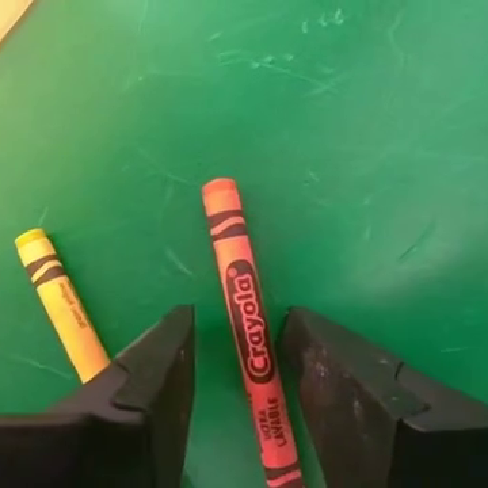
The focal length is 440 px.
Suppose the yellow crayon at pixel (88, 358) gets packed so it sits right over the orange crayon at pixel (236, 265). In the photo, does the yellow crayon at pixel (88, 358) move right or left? right
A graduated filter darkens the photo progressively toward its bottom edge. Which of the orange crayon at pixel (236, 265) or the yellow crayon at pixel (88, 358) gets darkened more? the yellow crayon
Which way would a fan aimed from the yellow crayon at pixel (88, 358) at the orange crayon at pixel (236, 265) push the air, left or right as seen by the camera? right
